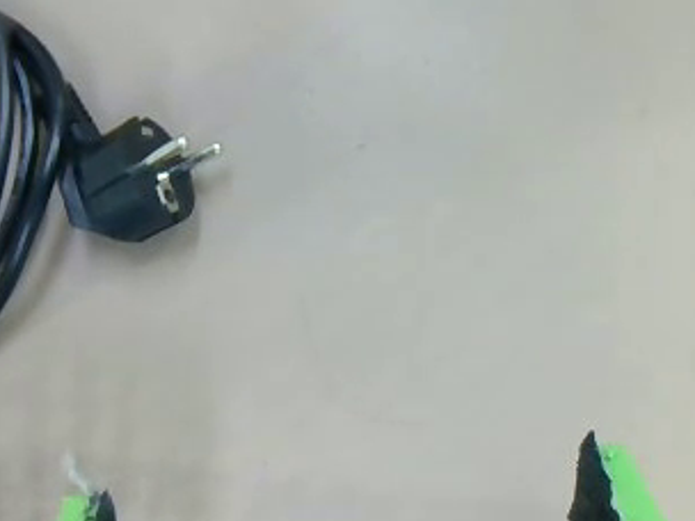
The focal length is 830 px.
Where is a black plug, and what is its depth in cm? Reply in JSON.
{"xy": [129, 179], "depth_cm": 25.3}
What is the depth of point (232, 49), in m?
0.28
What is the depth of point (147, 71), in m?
0.28
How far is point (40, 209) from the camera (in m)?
0.27
